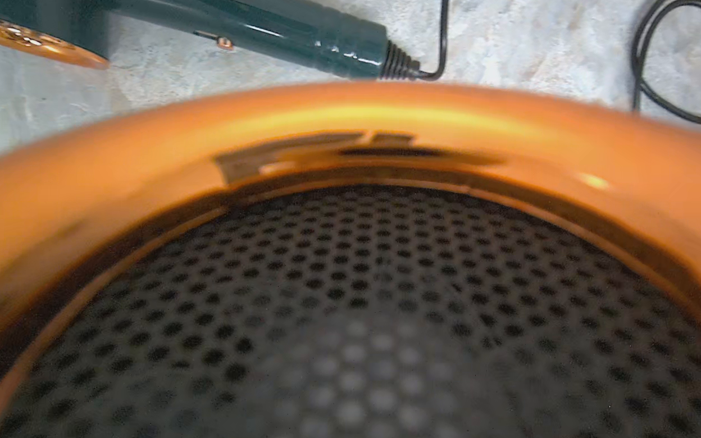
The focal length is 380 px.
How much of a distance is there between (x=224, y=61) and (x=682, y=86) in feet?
1.118

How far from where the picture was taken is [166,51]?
262 mm

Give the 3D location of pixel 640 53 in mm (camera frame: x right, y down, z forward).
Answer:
(217, -114, 286)

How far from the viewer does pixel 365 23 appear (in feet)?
0.809

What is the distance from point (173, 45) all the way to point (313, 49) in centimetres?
9.3

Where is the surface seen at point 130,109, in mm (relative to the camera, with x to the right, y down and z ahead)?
(-144, -65, 265)

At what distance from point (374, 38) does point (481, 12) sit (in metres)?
0.085

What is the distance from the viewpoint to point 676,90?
0.963 feet

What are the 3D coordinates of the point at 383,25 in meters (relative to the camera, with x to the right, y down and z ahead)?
(0.022, -0.113, 0.253)

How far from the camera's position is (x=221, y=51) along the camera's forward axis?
26.4 centimetres

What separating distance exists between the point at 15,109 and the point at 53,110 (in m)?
0.022

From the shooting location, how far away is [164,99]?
0.265 m

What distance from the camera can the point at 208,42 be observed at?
0.263 metres

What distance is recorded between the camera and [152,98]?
26.5 cm

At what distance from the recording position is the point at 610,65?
0.939ft

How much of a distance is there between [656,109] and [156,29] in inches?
14.39

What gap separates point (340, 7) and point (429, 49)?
0.065 m

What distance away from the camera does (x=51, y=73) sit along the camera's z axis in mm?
259
